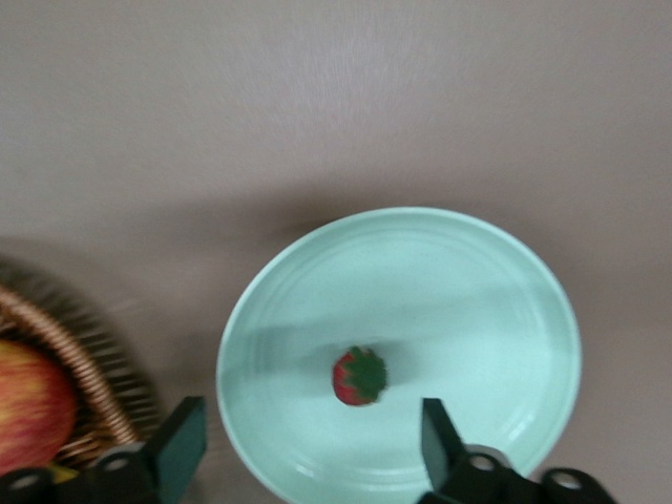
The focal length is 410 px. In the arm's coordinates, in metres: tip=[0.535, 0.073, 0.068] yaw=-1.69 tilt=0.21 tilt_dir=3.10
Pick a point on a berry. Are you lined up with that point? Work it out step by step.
Berry: at (359, 376)
Where the gripper would land: (318, 329)
Offset right in the picture ≈ 0.022 m
Offset up in the picture ≈ -0.015 m
Picture right, in the arm's axes = (cos(yaw), sin(yaw)) = (cos(-1.69), sin(-1.69)) = (-0.119, -0.993)
Picture up, in the arm's axes = (-sin(yaw), cos(yaw)) = (0.993, -0.119)
Move = offset right × picture right + offset up × picture up = 0.022 × (-0.119, -0.993) + (-0.015) × (0.993, -0.119) = (-0.018, -0.020) m
New position = tip + move = (0.535, 0.073) + (-0.018, -0.020) = (0.517, 0.053) m
Distance to move = √((-0.018)² + (-0.020)²) = 0.027 m
Lined up (within 0.02 m)? 0.027 ≥ 0.02, so no
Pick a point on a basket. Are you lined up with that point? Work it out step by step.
Basket: at (74, 347)
Where the gripper would land: (318, 329)
Offset right in the picture ≈ -0.120 m
Offset up in the picture ≈ 0.009 m (measured parallel to the ground, though from here the point appears below the landing spot)
Picture right, in the arm's axes = (cos(yaw), sin(yaw)) = (cos(-1.69), sin(-1.69)) = (-0.119, -0.993)
Picture up, in the arm's axes = (-sin(yaw), cos(yaw)) = (0.993, -0.119)
Move = offset right × picture right + offset up × picture up = -0.120 × (-0.119, -0.993) + 0.009 × (0.993, -0.119) = (0.023, 0.118) m
New position = tip + move = (0.535, 0.073) + (0.023, 0.118) = (0.558, 0.191) m
Distance to move = √(0.023² + 0.118²) = 0.120 m
Lined up (within 0.02 m)? 0.120 ≥ 0.02, so no
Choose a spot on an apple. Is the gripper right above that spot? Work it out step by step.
Apple: at (32, 404)
Where the gripper would land: (318, 329)
Offset right in the picture ≈ -0.132 m
Offset up in the picture ≈ -0.010 m
Picture right, in the arm's axes = (cos(yaw), sin(yaw)) = (cos(-1.69), sin(-1.69)) = (-0.119, -0.993)
Picture up, in the arm's axes = (-sin(yaw), cos(yaw)) = (0.993, -0.119)
Move = offset right × picture right + offset up × picture up = -0.132 × (-0.119, -0.993) + (-0.010) × (0.993, -0.119) = (0.006, 0.132) m
New position = tip + move = (0.535, 0.073) + (0.006, 0.132) = (0.541, 0.205) m
Distance to move = √(0.006² + 0.132²) = 0.132 m
Lined up (within 0.02 m)? 0.132 ≥ 0.02, so no
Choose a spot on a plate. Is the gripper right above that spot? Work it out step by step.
Plate: at (494, 284)
Where the gripper would land: (318, 329)
Offset right in the picture ≈ 0.098 m
Offset up in the picture ≈ 0.025 m
Picture right, in the arm's axes = (cos(yaw), sin(yaw)) = (cos(-1.69), sin(-1.69)) = (-0.119, -0.993)
Picture up, in the arm's axes = (-sin(yaw), cos(yaw)) = (0.993, -0.119)
Move = offset right × picture right + offset up × picture up = 0.098 × (-0.119, -0.993) + 0.025 × (0.993, -0.119) = (0.013, -0.100) m
New position = tip + move = (0.535, 0.073) + (0.013, -0.100) = (0.548, -0.027) m
Distance to move = √(0.013² + (-0.100)²) = 0.101 m
Lined up (within 0.02 m)? 0.101 ≥ 0.02, so no
